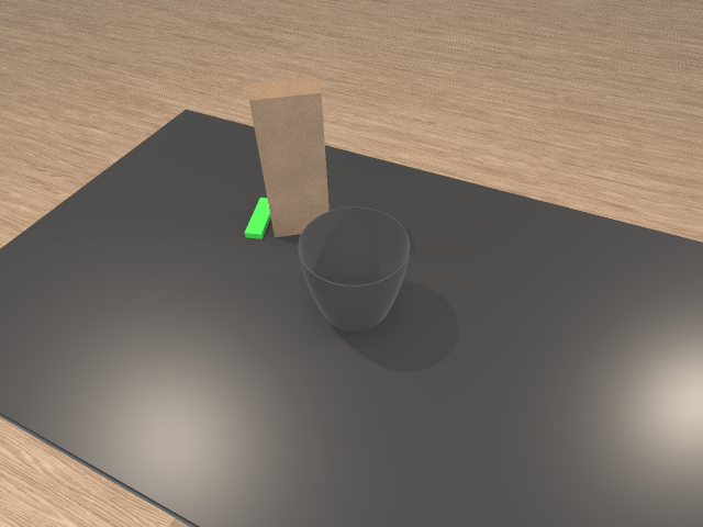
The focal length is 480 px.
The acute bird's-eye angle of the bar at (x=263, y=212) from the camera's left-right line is 81°.
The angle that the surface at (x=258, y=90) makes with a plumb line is 90°.
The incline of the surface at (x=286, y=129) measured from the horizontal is 90°.
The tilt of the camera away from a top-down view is 43°.
